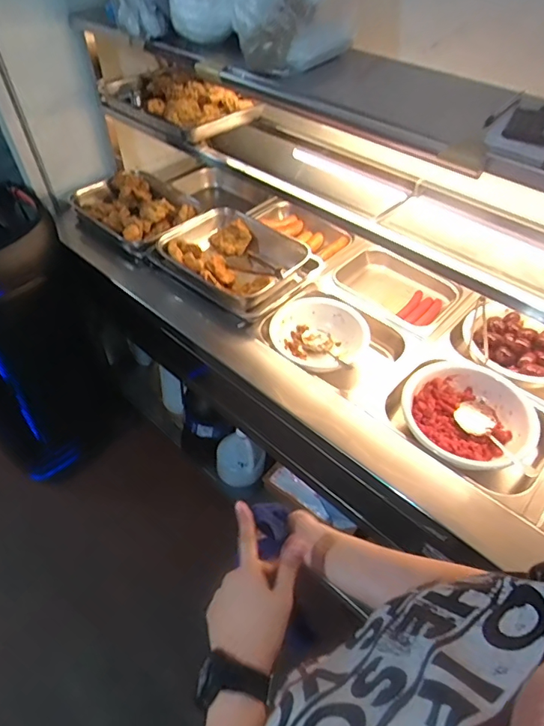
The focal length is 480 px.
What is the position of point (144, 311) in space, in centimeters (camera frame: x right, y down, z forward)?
(-31.0, -12.5, 115.9)

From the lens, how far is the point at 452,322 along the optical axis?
112.2cm

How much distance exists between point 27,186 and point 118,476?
1.09m

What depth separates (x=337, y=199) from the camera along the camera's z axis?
1.48 metres

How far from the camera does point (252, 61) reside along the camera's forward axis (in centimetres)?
86.2

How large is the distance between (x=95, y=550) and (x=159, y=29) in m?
1.58

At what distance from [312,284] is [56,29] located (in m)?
0.89

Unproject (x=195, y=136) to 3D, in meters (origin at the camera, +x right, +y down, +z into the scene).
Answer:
(-0.178, -0.531, 1.113)

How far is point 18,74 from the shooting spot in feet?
4.02

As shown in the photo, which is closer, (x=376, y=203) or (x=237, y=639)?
(x=237, y=639)

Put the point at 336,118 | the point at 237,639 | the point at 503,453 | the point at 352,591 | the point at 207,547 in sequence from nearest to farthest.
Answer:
the point at 237,639 < the point at 352,591 < the point at 336,118 < the point at 503,453 < the point at 207,547

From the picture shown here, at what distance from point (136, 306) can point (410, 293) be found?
706mm

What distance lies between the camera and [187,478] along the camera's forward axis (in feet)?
6.27

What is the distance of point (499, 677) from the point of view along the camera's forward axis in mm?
260

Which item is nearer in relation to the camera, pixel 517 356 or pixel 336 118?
pixel 336 118

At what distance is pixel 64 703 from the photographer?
1.28m

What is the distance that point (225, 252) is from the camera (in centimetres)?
128.5

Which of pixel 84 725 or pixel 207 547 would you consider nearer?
pixel 84 725

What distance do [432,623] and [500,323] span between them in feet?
3.02

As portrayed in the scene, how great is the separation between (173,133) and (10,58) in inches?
18.42

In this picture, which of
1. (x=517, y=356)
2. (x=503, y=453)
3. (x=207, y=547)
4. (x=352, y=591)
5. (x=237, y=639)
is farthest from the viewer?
(x=207, y=547)

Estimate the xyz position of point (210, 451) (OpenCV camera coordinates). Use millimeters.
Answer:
(-200, 285, 1540)

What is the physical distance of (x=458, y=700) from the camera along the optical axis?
0.813ft
